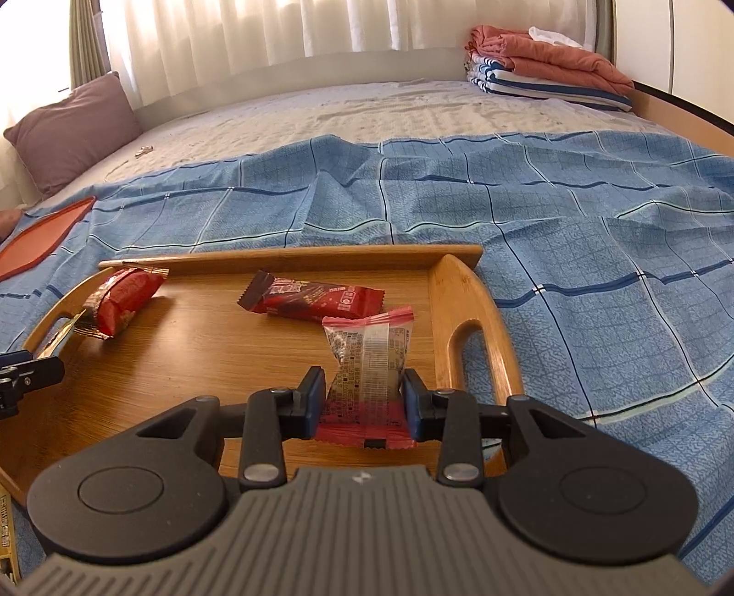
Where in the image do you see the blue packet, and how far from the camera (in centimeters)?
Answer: I don't see the blue packet anywhere in the frame.
Where in the image can you see a smooth bamboo tray?
Answer: 464,293
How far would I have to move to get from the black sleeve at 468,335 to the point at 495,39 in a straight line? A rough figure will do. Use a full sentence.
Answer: There isn't a black sleeve in this view.
